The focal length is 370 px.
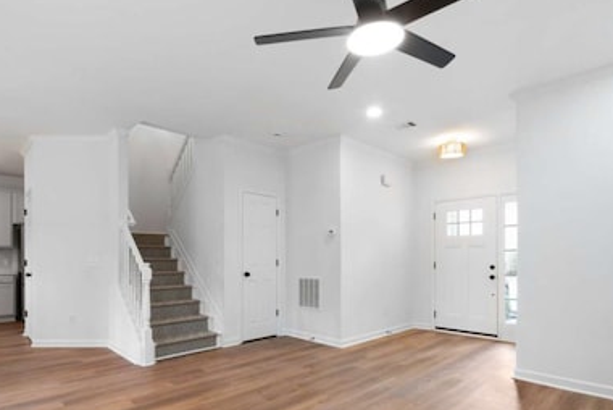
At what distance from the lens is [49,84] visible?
3684 mm

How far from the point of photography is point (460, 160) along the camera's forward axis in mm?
6062

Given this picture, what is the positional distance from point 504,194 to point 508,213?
0.98 ft

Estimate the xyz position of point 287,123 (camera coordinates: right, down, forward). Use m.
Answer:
(-0.23, -0.96, 4.77)

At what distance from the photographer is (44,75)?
3.50 metres

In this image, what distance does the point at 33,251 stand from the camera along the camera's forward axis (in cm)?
503

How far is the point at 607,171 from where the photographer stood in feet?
10.8

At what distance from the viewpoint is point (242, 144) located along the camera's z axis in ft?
17.9

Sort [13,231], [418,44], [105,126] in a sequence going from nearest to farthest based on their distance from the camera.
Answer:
[418,44]
[105,126]
[13,231]

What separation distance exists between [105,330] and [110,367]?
114cm

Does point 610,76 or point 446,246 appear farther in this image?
point 446,246

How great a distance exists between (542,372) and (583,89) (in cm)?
263

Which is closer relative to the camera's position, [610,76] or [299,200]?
[610,76]

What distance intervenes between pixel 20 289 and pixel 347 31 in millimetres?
7799

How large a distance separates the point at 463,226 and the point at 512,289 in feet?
3.87

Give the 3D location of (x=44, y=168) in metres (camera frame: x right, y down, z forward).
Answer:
(-3.63, -0.45, 5.16)

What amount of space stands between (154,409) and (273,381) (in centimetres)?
112

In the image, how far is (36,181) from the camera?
5.13 metres

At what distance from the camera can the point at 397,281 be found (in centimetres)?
590

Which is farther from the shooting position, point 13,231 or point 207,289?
point 13,231

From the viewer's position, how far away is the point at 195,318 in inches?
189

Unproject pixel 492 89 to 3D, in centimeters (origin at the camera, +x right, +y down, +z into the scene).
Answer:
(184, -109, 387)

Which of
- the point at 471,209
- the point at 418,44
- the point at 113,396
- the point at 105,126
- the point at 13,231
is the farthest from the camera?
the point at 13,231
